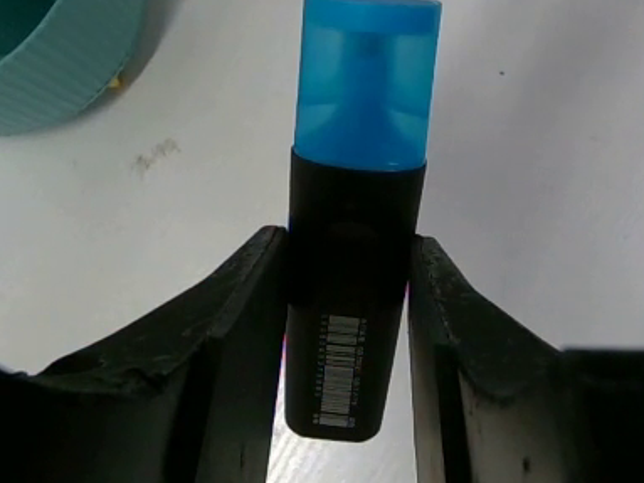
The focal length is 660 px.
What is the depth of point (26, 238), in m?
0.340
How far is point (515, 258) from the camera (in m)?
0.334
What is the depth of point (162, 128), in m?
0.348
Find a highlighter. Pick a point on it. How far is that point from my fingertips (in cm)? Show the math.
Where the fingertips would meet: pixel (346, 246), depth ≈ 14.9 cm
Highlighter: pixel (367, 41), depth ≈ 12.1 cm
Ahead = object depth - fingertip depth = 12.1 - 14.9 = -2.8 cm
Right of the fingertips ≈ 0.5 cm
Down from the fingertips ≈ -4.1 cm
Total distance = √(ahead² + right² + down²) = √((-2.8)² + 0.5² + (-4.1)²) = 5.0 cm
